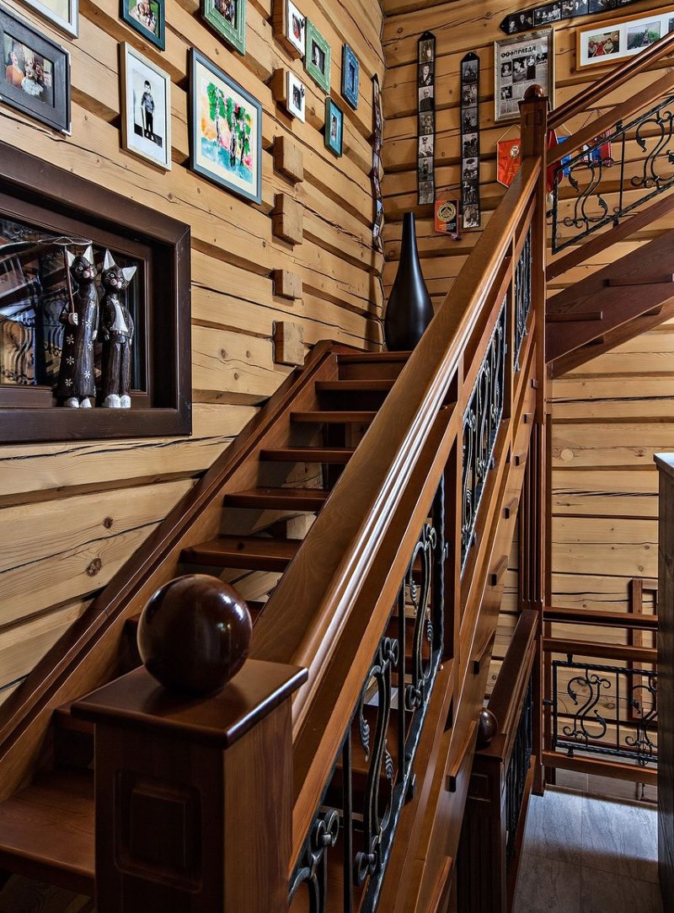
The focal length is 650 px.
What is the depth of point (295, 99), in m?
3.004
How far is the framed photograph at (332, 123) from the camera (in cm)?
347.2
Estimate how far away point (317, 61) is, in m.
3.246
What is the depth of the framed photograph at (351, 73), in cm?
371.3
